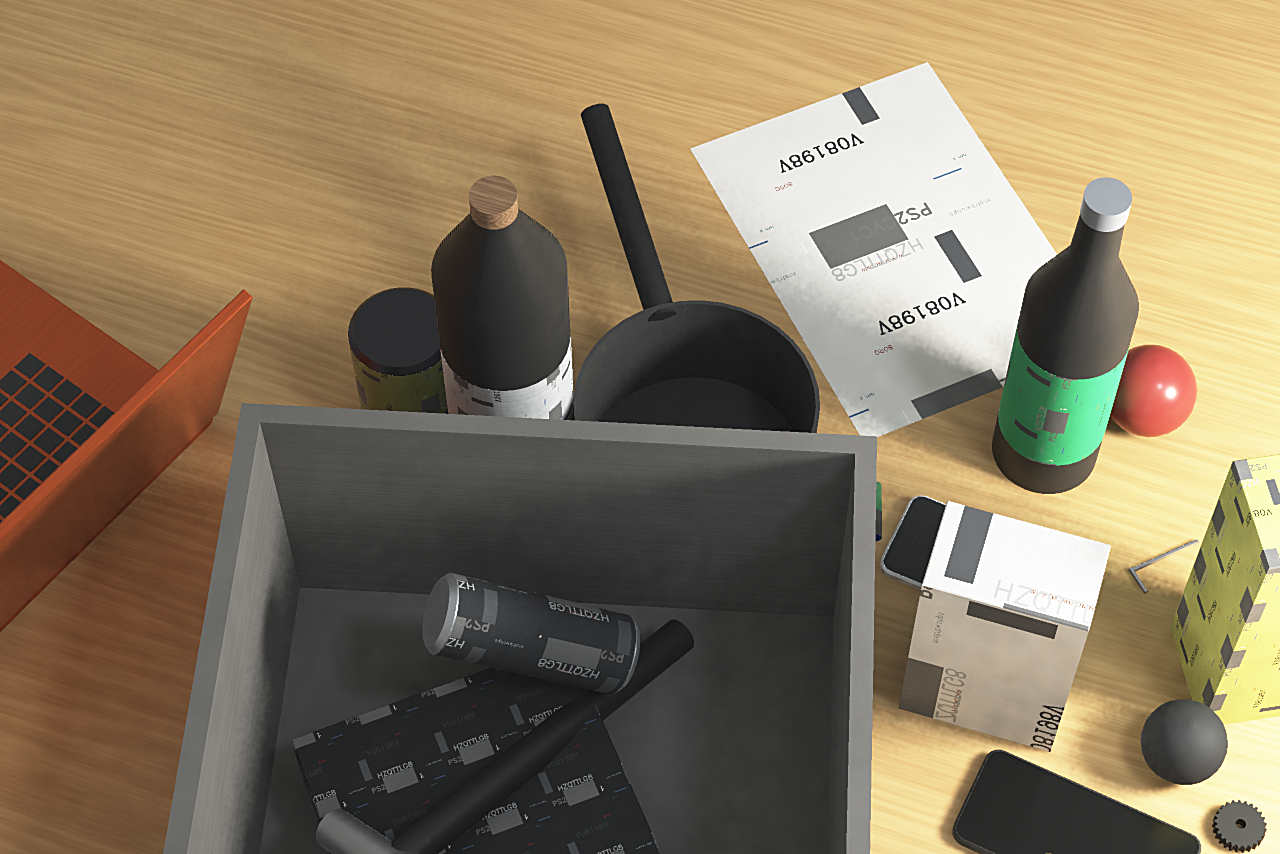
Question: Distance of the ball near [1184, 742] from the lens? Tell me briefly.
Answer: 5.4 feet.

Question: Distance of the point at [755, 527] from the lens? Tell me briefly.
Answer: 5.5 feet.

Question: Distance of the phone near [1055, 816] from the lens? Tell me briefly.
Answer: 5.5 feet.

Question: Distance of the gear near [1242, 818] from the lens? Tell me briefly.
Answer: 5.5 feet.

